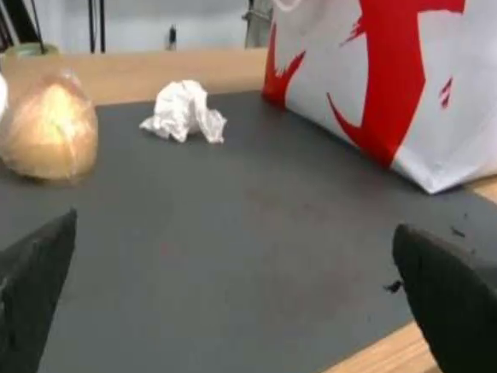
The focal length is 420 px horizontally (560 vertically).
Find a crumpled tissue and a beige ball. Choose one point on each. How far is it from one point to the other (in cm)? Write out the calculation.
Crumpled tissue: at (182, 111), depth ≈ 45.5 cm
Beige ball: at (48, 129), depth ≈ 35.0 cm
Offset in the image plane ≈ 11.4 cm
Depth offset = 45.5 − 35.0 = 10.5 cm
Total distance = √(offset in the image plane² + depth offset²) = √(11.4² + 10.5²) = 15.5 cm
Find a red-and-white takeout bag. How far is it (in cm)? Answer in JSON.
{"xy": [441, 39], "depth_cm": 37.3}
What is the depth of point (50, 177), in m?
0.356
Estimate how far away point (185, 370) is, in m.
0.228
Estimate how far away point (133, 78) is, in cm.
63.2
